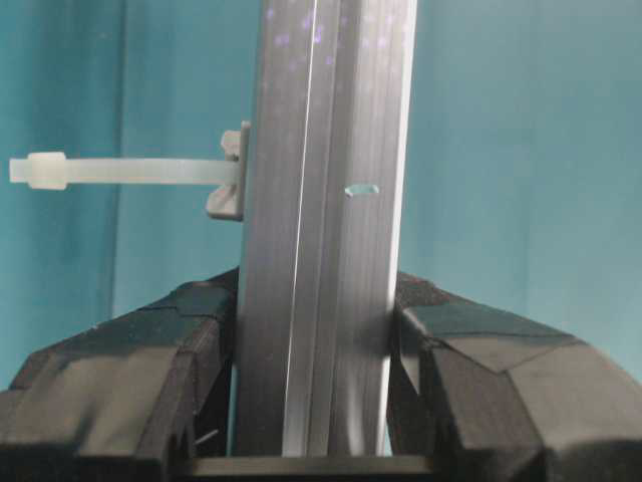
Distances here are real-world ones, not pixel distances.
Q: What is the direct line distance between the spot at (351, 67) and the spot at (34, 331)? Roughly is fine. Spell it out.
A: Seventeen inches
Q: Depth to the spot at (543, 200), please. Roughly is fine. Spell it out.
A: Twenty inches
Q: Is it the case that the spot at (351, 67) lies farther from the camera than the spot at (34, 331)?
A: No
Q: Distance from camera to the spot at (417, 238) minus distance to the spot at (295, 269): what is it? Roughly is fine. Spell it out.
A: Sixteen inches
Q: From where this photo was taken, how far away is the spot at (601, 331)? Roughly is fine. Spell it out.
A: Twenty inches
